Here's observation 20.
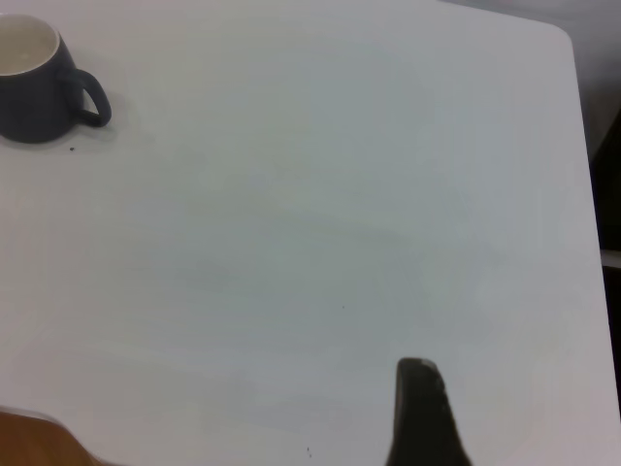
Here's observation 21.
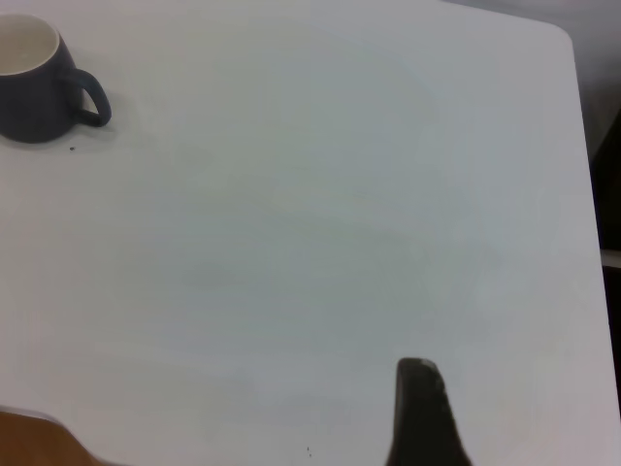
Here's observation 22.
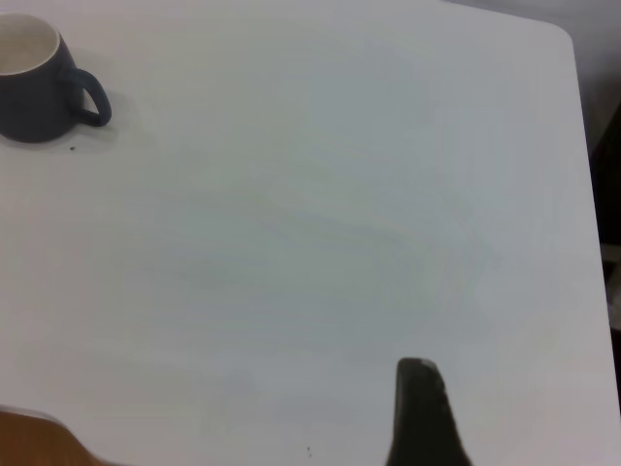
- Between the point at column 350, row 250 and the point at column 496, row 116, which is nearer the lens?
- the point at column 350, row 250
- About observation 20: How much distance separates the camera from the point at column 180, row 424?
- around 45.0cm
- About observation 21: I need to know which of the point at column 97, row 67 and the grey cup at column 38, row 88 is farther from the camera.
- the point at column 97, row 67
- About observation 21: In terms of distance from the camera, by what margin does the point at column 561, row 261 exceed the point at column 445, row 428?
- around 46.2cm
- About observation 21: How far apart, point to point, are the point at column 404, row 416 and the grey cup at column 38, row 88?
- around 50.4cm
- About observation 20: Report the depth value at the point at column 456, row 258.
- around 55.0cm
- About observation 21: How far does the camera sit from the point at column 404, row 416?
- around 10.0cm
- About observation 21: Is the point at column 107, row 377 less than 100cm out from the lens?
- yes
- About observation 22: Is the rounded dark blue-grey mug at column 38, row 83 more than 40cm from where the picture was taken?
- yes
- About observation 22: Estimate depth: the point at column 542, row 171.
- around 61.4cm
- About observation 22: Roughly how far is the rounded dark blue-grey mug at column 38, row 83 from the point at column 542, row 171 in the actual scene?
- around 48.9cm
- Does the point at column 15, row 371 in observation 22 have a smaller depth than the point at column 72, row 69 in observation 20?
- yes
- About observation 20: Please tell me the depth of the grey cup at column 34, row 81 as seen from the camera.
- around 50.4cm
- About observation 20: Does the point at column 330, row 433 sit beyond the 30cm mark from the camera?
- yes
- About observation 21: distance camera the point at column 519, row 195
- around 59.5cm
